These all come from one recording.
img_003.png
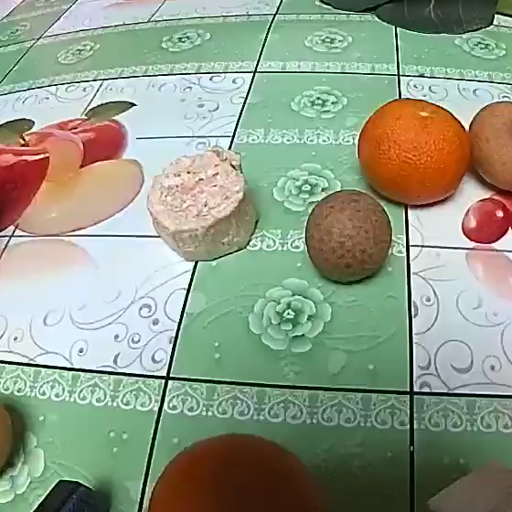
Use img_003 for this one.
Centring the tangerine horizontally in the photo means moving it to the left.
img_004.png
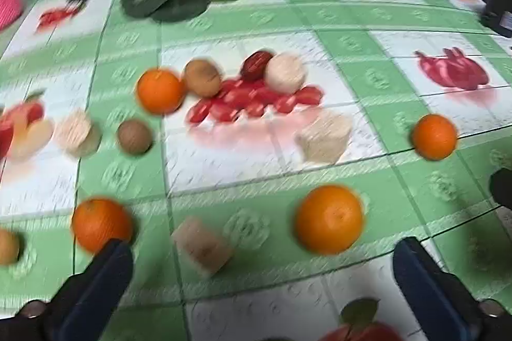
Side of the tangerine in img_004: left.
